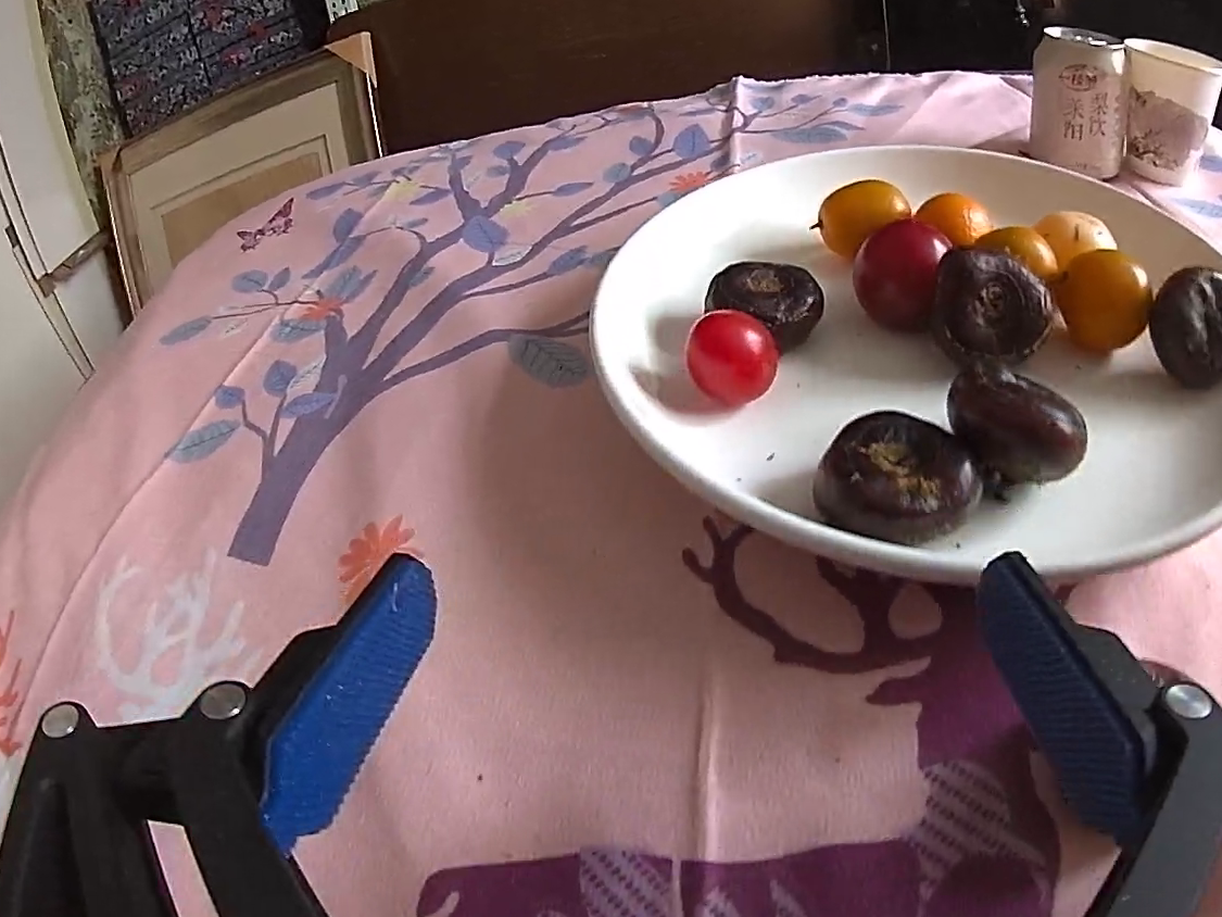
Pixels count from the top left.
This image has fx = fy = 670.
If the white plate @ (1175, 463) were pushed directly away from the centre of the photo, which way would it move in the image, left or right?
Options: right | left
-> right
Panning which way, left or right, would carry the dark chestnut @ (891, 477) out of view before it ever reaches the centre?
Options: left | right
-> left
